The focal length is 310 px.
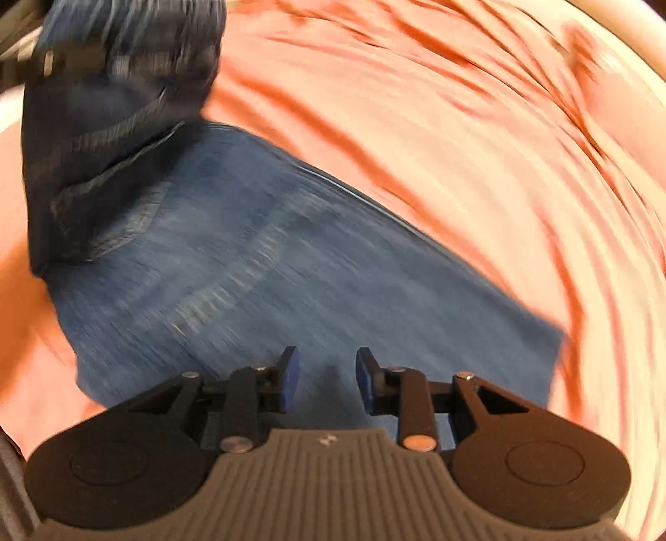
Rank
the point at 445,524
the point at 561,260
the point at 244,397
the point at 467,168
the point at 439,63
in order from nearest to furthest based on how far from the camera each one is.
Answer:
the point at 445,524 < the point at 244,397 < the point at 561,260 < the point at 467,168 < the point at 439,63

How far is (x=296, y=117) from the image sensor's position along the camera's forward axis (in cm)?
30.9

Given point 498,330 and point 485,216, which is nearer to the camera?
point 498,330

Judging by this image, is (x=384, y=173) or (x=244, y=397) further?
(x=384, y=173)

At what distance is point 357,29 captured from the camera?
0.482 m

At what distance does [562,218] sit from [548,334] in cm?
16.8

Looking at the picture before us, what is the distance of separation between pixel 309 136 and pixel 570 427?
318mm

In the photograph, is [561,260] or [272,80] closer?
[561,260]

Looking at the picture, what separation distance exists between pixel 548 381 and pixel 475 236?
5.80 inches

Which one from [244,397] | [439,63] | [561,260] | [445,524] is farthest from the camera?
[439,63]

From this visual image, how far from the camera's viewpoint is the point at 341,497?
43mm

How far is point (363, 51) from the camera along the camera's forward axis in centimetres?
42.2

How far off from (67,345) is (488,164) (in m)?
0.457

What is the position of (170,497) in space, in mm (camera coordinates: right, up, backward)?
(-27, -37, -38)

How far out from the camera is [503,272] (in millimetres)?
253

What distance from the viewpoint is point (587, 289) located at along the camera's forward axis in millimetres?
255

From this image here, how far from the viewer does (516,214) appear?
0.290m

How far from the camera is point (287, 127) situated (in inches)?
11.80

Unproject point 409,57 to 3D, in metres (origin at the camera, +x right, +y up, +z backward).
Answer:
(0.144, 0.412, -0.455)

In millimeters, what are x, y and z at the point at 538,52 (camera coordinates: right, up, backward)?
(451, 498, -426)

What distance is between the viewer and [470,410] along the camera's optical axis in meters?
0.067

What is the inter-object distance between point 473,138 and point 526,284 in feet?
0.702

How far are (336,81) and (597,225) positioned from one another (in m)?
0.415
